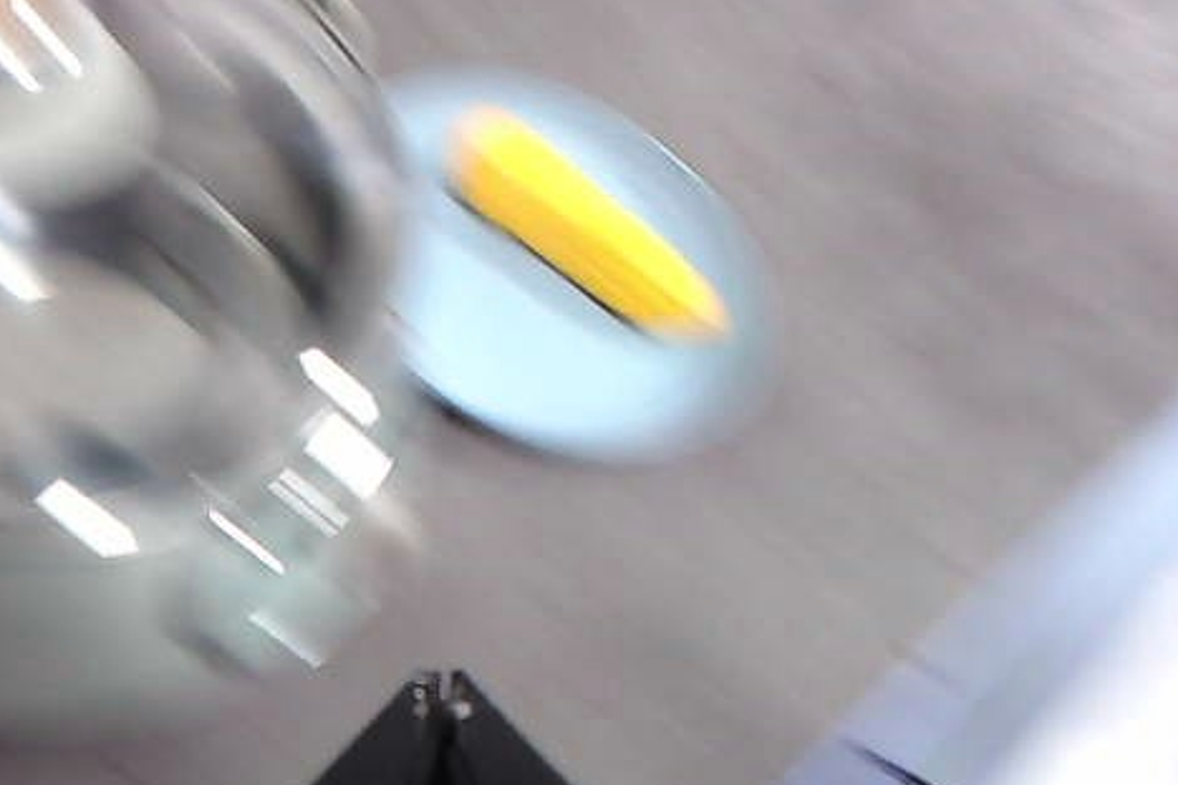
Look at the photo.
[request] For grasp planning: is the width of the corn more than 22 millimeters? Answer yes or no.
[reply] Yes.
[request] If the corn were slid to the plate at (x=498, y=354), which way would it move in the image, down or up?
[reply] down
